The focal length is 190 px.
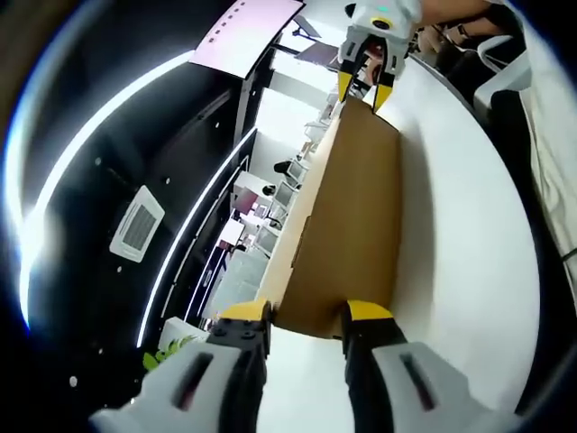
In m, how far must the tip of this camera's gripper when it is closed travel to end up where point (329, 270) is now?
0.03

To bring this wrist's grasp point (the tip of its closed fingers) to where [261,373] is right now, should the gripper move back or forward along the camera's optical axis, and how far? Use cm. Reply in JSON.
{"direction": "back", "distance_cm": 6.3}

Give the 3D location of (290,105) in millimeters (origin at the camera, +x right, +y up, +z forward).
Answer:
(-351, 3252, 4779)

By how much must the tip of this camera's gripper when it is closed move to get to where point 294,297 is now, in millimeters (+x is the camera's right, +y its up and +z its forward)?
(-3, 2, -12)

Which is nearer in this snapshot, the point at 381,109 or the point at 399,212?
the point at 399,212

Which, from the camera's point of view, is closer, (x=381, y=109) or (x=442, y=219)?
(x=442, y=219)

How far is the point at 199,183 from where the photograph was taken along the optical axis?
12.560 ft

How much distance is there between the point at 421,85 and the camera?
0.729ft

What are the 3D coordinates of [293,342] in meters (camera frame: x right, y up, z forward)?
(-0.017, -0.224, 0.294)

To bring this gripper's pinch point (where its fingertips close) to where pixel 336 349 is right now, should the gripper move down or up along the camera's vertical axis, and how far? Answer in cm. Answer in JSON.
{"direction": "down", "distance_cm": 10.1}

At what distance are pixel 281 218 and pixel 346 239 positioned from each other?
11.211 feet

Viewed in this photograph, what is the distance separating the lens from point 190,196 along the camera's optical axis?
362.1 centimetres

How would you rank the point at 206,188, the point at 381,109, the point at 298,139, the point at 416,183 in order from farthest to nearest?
the point at 298,139 → the point at 206,188 → the point at 381,109 → the point at 416,183

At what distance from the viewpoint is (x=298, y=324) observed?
10.7cm

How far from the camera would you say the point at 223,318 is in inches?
3.25

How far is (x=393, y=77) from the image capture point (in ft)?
0.63

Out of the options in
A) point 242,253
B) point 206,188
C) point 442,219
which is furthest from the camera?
point 206,188

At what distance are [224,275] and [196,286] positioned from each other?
197.52 inches

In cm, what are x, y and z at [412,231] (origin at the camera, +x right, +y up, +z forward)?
(10.6, -1.2, 16.3)

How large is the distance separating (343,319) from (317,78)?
5296 mm

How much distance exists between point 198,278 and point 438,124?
6.29m

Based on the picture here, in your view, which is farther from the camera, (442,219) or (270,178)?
(270,178)

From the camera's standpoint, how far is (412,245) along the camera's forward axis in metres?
0.15

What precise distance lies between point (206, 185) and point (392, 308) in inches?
189.68

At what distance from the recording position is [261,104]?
16.055 ft

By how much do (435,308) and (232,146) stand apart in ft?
17.73

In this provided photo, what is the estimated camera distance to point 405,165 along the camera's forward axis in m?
0.22
